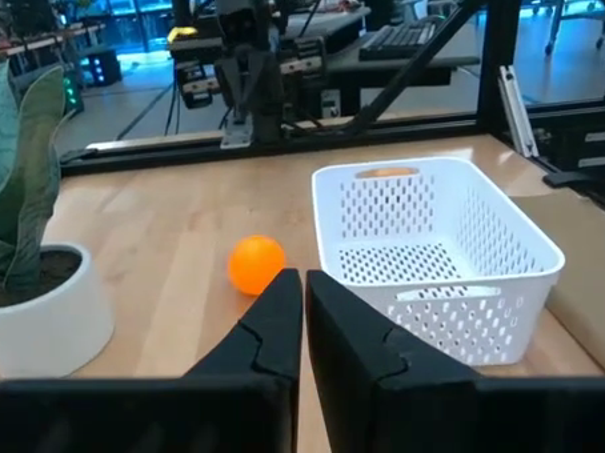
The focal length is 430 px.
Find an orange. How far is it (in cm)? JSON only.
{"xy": [257, 257], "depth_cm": 38.0}
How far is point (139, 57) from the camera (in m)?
4.161
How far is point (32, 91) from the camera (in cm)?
24.8
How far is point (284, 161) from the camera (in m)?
0.675
